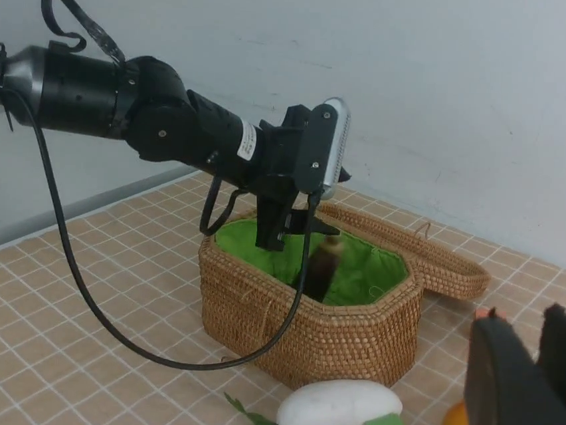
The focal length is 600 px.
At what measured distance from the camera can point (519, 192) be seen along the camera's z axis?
89.8cm

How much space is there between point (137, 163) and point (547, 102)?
2.499ft

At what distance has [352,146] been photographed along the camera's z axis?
3.543 ft

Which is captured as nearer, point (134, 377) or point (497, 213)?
point (134, 377)

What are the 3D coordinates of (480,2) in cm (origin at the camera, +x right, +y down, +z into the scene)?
(27.2, -28.8, 83.2)

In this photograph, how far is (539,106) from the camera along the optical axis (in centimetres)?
83.1

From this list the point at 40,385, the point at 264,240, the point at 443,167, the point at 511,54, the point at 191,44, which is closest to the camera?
the point at 264,240

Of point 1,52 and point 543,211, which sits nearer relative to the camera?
point 1,52

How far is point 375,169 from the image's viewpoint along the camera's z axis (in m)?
1.063

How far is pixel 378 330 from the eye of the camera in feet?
1.988

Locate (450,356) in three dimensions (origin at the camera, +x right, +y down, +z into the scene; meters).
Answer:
(0.202, 0.175, 0.729)

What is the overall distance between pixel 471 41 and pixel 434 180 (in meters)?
0.232

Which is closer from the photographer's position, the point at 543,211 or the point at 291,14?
the point at 543,211

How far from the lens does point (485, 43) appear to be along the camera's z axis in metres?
0.849

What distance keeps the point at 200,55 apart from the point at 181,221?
0.399 m

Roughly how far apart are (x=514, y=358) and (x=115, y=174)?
45.13 inches

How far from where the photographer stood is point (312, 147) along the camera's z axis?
20.00 inches

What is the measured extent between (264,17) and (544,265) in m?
0.637

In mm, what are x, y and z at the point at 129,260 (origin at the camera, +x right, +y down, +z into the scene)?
(-235, 73, 923)

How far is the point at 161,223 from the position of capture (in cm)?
103.0

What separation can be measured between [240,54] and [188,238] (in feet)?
1.324

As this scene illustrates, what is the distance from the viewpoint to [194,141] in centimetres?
47.6

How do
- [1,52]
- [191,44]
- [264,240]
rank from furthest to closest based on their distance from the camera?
1. [191,44]
2. [264,240]
3. [1,52]
